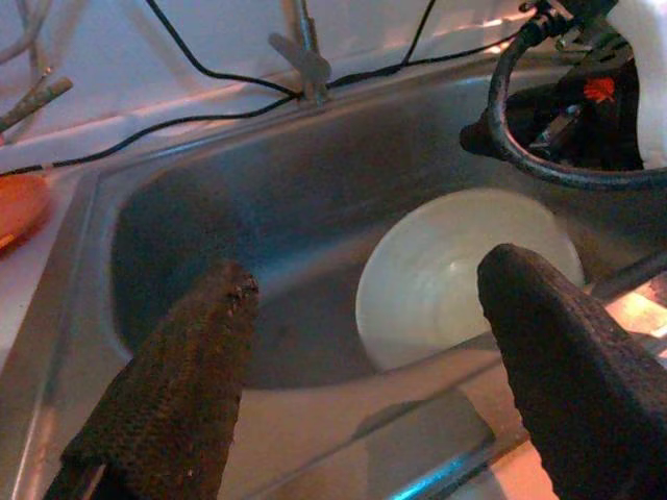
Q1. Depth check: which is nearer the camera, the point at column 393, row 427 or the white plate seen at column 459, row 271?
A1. point at column 393, row 427

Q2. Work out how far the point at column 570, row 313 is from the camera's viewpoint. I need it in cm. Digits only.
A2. 7.0

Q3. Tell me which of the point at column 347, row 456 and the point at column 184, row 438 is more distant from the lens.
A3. point at column 347, row 456

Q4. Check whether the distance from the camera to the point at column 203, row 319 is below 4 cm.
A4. No.

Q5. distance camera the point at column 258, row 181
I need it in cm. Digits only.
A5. 45.2

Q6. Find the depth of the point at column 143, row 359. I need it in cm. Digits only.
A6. 6.7

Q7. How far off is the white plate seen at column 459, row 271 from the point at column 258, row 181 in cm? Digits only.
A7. 23.7

